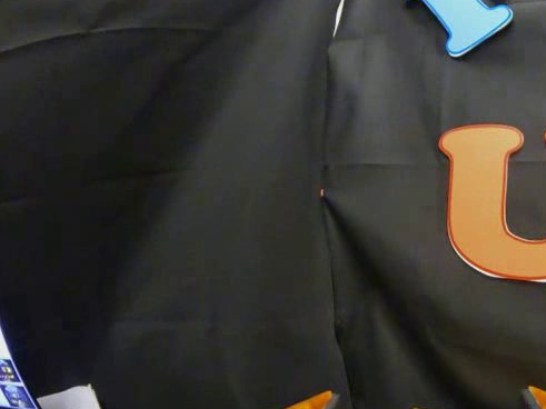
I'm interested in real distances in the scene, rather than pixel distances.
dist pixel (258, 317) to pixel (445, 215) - 462 mm
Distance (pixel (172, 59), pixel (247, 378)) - 792 mm
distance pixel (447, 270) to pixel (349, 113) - 434 mm
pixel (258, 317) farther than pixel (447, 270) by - 192 mm
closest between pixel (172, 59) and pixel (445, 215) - pixel (445, 215)
